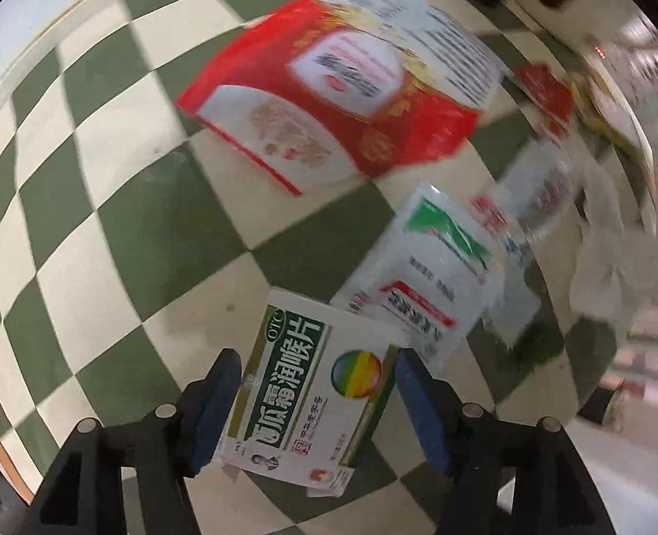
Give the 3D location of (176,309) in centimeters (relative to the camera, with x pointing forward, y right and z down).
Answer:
(13.1, -7.7, 2.1)

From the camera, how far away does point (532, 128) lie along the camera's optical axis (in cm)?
16.3

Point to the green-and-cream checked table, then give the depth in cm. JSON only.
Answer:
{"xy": [90, 248], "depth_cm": 12.7}

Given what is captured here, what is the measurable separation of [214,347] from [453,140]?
17.5cm

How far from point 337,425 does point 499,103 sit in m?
0.231

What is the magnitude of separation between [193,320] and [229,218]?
53 millimetres

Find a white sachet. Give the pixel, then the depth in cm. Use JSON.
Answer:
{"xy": [427, 277], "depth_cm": 14.4}

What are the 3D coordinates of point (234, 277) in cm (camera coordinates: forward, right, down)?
(13.6, -4.5, 0.5)

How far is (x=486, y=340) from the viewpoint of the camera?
14.5 cm

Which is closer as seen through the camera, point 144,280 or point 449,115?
point 144,280

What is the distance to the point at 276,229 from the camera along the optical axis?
14.0 centimetres

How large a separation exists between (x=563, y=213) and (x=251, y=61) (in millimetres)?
230

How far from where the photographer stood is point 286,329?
0.418ft

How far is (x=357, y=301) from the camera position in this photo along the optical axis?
140 mm

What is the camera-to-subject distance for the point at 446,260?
0.478 feet

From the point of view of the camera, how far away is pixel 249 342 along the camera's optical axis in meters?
0.134

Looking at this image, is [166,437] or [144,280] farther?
[144,280]

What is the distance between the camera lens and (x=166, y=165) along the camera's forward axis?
0.136 meters
